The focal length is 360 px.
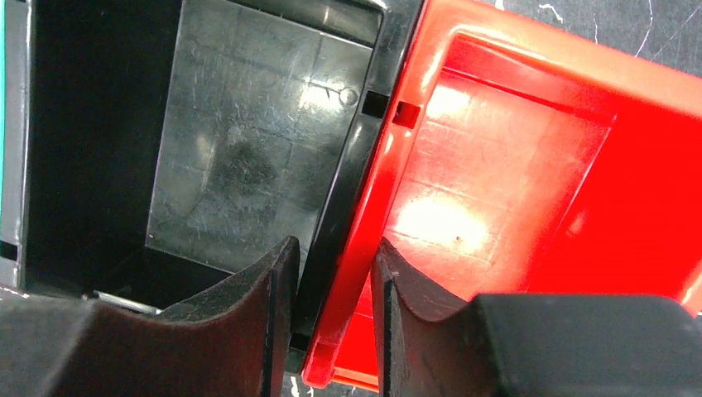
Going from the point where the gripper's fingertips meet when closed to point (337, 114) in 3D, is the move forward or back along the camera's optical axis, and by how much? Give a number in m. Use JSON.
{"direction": "forward", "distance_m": 0.035}

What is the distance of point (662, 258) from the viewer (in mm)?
143

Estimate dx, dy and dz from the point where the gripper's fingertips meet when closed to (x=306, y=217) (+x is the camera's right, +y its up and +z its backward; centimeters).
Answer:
(-1.7, 0.9, -5.0)

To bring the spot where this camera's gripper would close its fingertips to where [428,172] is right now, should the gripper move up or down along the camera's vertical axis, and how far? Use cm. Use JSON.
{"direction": "up", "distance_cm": 3.3}

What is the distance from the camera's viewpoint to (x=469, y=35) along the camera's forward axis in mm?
101

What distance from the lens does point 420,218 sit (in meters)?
0.19

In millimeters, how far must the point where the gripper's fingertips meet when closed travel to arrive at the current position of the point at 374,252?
33

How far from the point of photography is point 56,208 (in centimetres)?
13.4

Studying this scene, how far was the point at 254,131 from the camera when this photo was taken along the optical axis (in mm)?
190

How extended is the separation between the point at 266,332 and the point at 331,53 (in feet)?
0.45

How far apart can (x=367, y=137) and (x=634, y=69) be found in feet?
0.26

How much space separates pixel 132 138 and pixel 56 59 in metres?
0.05

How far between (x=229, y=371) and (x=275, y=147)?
5.52 inches

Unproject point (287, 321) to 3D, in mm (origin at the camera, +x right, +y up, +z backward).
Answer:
(-22, -41, -122)

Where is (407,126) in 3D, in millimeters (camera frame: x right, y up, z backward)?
(17, 23, -109)

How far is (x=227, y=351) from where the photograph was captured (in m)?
0.06

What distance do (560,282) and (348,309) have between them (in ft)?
0.40

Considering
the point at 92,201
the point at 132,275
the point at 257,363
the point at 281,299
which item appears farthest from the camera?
the point at 132,275

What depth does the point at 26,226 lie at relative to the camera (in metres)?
0.12

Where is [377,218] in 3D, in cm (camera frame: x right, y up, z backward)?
(0.8, -0.5, -11.8)

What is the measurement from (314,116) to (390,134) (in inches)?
3.37

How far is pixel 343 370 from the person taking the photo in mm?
148

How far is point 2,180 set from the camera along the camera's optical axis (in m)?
0.12

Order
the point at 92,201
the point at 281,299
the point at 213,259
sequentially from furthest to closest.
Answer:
1. the point at 213,259
2. the point at 92,201
3. the point at 281,299

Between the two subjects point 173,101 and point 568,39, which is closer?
point 568,39

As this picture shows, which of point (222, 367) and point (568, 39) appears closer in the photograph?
point (222, 367)

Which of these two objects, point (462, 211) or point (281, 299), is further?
point (462, 211)
